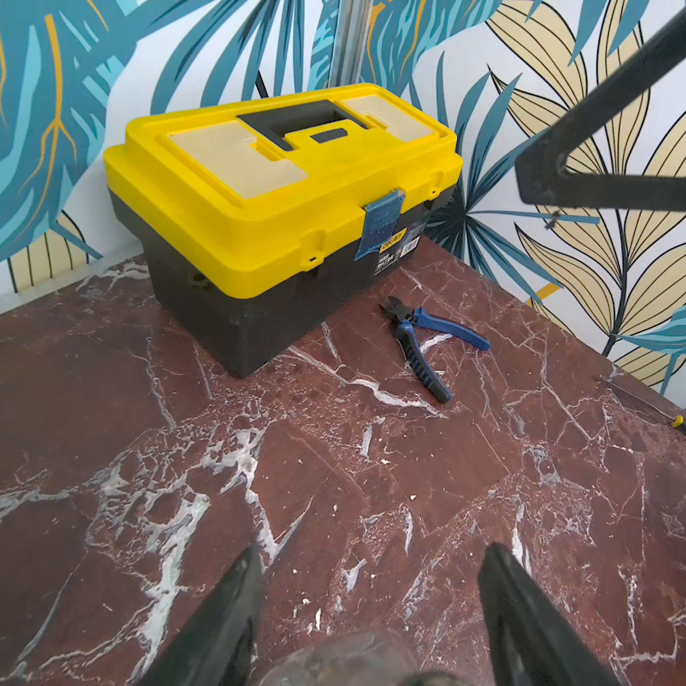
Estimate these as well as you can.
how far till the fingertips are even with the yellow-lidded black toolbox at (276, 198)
It's 24.4 cm.
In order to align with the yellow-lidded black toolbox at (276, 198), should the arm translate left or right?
Left.
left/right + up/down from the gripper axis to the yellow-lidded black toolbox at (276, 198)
Move 7.2 cm left and 4.7 cm up.
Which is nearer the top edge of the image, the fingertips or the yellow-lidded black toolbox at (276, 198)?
The yellow-lidded black toolbox at (276, 198) is closer to the top edge than the fingertips.
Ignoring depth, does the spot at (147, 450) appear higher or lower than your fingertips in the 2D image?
The spot at (147, 450) is higher in the 2D image.
